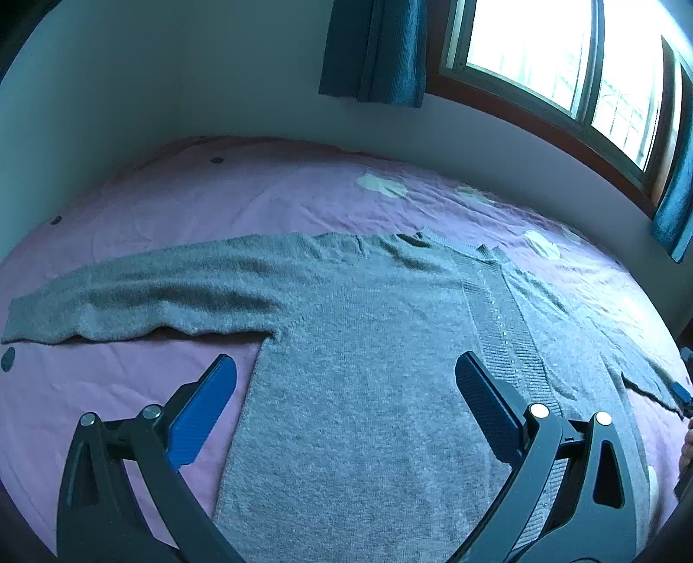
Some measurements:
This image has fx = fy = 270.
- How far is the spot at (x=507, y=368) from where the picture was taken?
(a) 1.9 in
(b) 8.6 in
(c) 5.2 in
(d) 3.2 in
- b
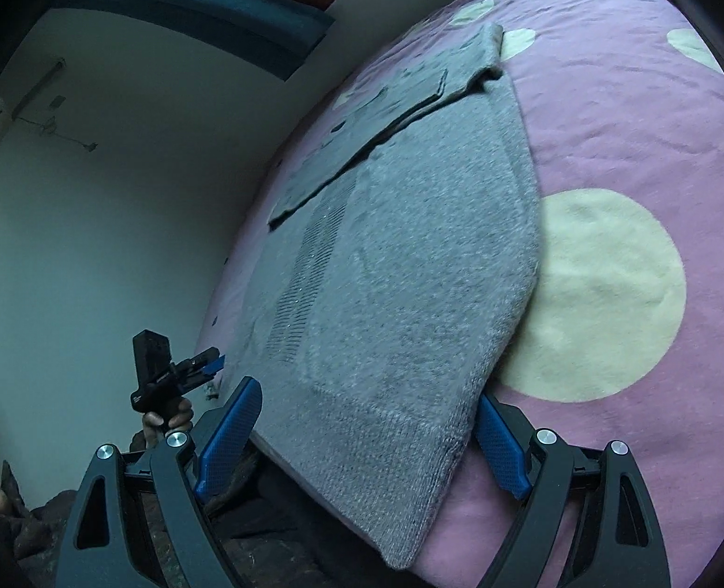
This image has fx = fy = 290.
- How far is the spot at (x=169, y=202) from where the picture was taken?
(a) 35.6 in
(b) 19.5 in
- a
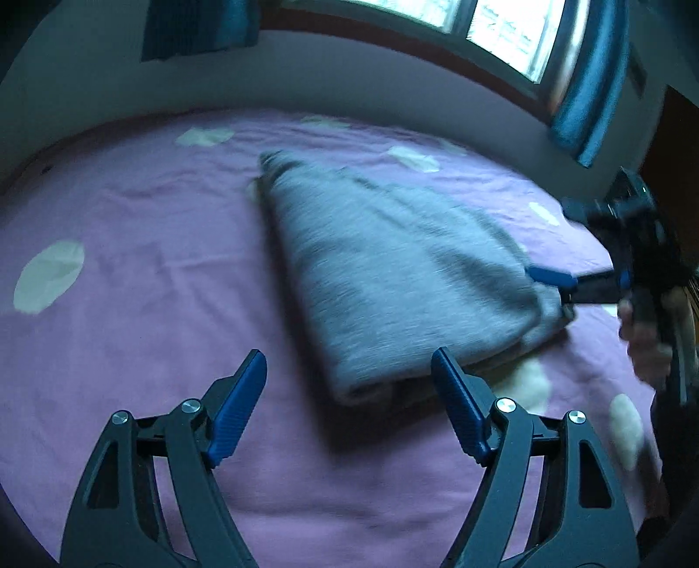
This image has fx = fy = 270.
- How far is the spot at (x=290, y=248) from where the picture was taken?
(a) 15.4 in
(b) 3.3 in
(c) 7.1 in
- c
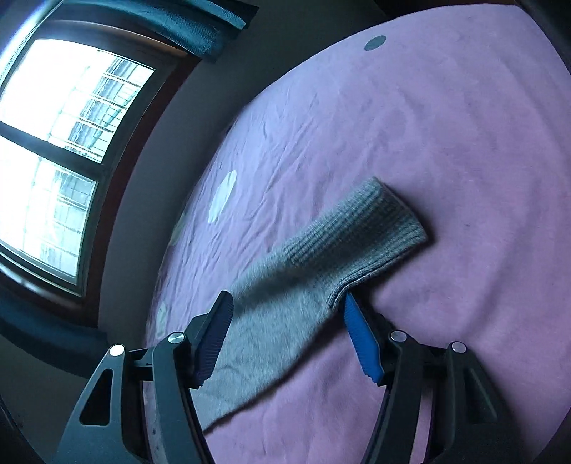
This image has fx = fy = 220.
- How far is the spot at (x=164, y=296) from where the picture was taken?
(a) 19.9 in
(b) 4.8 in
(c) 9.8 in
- a
